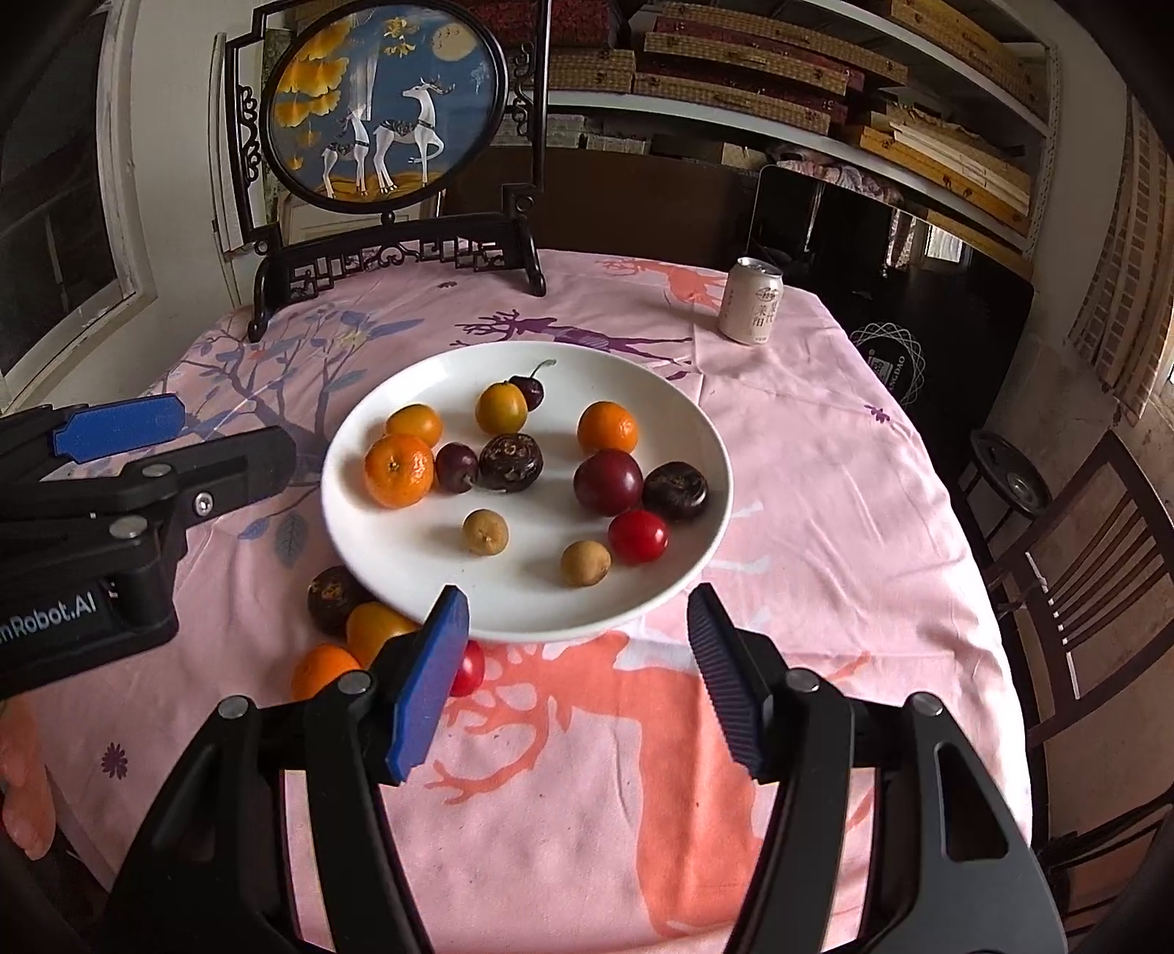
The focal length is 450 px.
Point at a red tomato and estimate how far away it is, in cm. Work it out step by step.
Pixel: (637, 534)
Edge pixels: (608, 536), (668, 536)
Size in pixels = 668 − 608 = 60 px
Actual size ≈ 3.2 cm
Distance from the camera = focal length × actual size ÷ size in pixels = 450 × 3.2 ÷ 60 = 24.0 cm
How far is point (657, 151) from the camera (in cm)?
103.3
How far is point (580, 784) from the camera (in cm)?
16.9
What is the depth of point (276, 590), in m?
0.221
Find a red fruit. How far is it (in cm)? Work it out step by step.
Pixel: (609, 481)
Edge pixels: (577, 498), (638, 467)
Size in pixels = √((638 − 577)² + (498 − 467)²) = 68 px
Actual size ≈ 4.0 cm
Distance from the camera = focal length × actual size ÷ size in pixels = 450 × 4.0 ÷ 68 = 26.5 cm
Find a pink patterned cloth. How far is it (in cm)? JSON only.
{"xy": [580, 806], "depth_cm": 16.1}
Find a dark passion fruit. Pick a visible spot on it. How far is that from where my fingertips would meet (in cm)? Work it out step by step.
Where the fingertips would meet: at (584, 603), depth ≈ 12.9 cm
Dark passion fruit: at (511, 459), depth ≈ 27.3 cm
Ahead = object depth − fingertip depth = 27.3 − 12.9 = 14.4 cm
Right of the fingertips ≈ -4.3 cm
Down from the fingertips ≈ -4.9 cm
Distance = √(ahead² + right² + down²) = √(14.4² + (-4.3)² + (-4.9)²) = 15.8 cm
